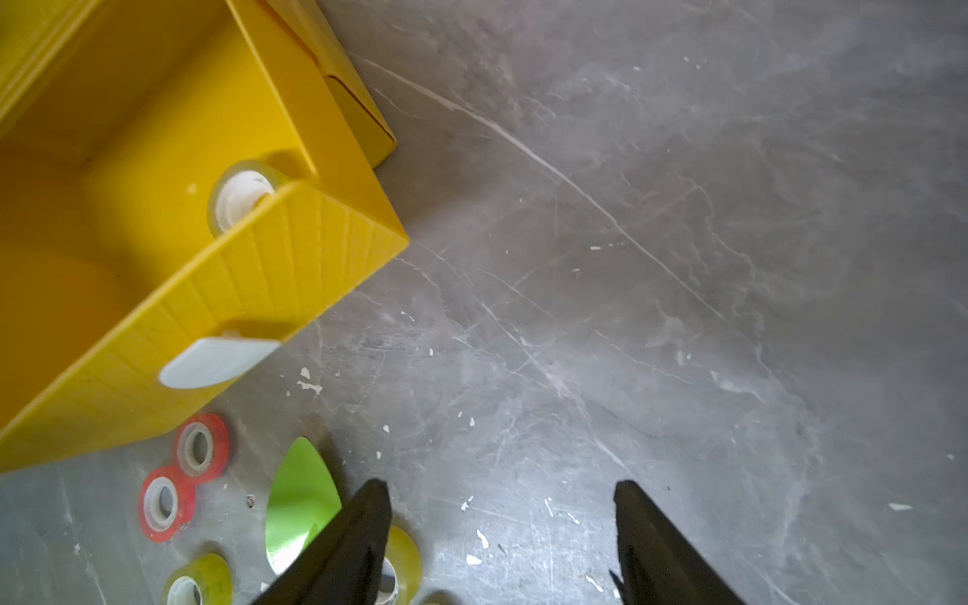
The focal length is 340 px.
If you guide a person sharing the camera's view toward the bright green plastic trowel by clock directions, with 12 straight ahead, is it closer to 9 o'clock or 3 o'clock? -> 9 o'clock
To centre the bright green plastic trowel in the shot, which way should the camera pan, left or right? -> left
